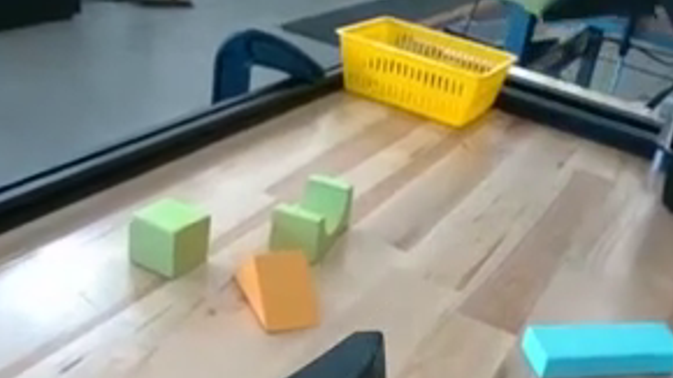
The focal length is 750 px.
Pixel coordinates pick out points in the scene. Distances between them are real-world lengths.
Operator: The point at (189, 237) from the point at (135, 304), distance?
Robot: Estimated: 1.9 inches.
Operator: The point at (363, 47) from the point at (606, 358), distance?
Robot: Estimated: 16.5 inches.
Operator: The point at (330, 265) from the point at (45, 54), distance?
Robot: Estimated: 121.2 inches.
